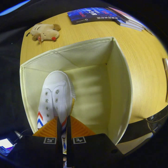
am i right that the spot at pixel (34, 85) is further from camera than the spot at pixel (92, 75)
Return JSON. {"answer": false}
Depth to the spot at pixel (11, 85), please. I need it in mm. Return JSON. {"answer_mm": 492}
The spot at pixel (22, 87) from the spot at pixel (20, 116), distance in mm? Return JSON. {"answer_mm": 723}
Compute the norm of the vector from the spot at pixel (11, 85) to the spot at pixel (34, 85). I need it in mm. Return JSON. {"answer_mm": 656}
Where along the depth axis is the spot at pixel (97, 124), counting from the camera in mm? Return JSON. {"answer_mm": 260}
